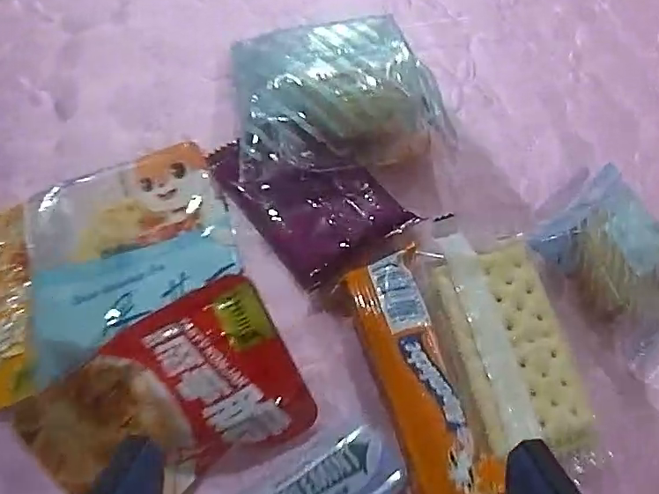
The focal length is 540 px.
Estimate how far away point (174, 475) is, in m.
0.171
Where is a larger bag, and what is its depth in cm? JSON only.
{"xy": [339, 95], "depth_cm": 19.5}
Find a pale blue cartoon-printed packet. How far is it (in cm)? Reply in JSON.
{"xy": [136, 236], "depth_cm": 17.2}
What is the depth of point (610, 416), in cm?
18.7
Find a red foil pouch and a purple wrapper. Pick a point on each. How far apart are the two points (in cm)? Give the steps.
Red foil pouch: pixel (181, 386), depth ~ 16.2 cm
Purple wrapper: pixel (313, 218), depth ~ 20.4 cm
Gap in the image plane ~ 7.0 cm
Depth gap = 20.4 - 16.2 = 4.2 cm
Total distance = sqrt(gap in the image plane**2 + depth gap**2) = sqrt(7.0**2 + 4.2**2) = 8.2 cm
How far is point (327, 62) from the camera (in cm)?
19.7
